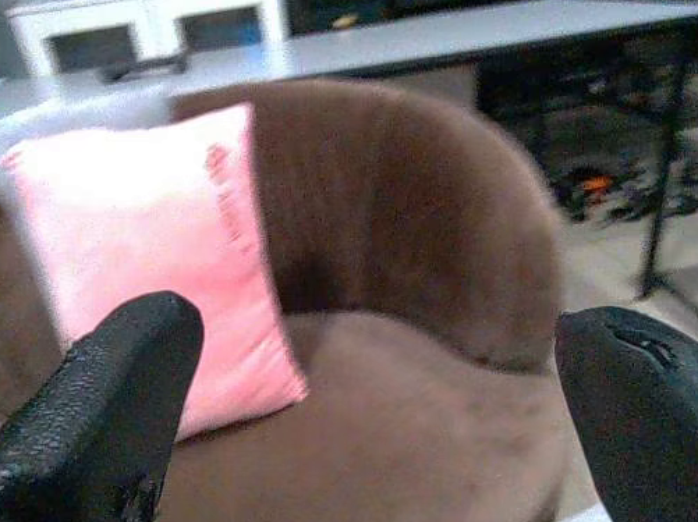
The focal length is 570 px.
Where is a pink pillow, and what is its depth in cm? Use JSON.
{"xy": [127, 215], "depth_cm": 62.0}
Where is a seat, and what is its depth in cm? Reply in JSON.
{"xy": [353, 501], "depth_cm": 60.6}
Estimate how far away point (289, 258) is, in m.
0.93
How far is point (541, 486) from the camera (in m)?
0.64
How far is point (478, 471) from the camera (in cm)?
63.5
